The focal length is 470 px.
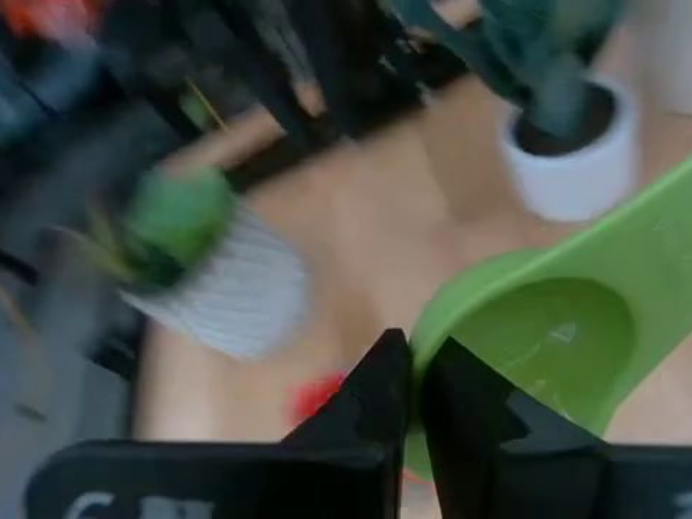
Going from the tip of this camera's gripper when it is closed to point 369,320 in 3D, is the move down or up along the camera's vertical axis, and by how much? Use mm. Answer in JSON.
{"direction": "down", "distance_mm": 36}

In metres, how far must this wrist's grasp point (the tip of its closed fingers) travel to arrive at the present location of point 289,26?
0.229

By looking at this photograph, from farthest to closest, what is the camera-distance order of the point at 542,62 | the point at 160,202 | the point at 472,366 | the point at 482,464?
the point at 160,202, the point at 542,62, the point at 472,366, the point at 482,464

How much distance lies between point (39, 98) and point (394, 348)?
1975 millimetres

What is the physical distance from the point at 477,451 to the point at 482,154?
0.443m

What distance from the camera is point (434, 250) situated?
438mm

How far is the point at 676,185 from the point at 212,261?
0.333 m

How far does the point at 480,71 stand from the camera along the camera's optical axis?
0.300 metres

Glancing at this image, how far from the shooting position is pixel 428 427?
9.0 cm

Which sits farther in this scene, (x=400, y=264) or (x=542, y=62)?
(x=400, y=264)

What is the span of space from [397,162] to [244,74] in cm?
29.0

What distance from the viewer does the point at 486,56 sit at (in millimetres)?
293

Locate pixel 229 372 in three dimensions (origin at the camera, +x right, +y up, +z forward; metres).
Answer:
(-0.118, -0.116, 0.481)

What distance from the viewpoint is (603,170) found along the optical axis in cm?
31.8

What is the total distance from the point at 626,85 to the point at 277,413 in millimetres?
435

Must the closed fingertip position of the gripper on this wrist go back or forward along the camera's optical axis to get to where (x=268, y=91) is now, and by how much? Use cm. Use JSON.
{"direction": "forward", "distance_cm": 15.7}

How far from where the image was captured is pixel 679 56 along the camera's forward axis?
0.318 m

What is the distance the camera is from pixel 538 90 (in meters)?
0.299

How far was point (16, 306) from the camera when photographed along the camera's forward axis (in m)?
2.547

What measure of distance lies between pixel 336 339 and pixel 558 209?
0.737 ft

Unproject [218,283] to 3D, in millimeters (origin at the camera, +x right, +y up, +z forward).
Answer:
(-104, -20, 386)

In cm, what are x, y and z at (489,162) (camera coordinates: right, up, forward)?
(14.3, 9.7, 45.9)

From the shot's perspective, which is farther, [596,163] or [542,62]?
[596,163]

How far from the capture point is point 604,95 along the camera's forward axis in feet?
1.099

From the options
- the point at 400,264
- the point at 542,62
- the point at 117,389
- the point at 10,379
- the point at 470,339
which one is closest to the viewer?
the point at 470,339

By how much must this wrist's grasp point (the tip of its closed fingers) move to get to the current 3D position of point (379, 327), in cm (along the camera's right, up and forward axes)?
(1.6, -4.2, 31.4)

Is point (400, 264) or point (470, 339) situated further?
point (400, 264)
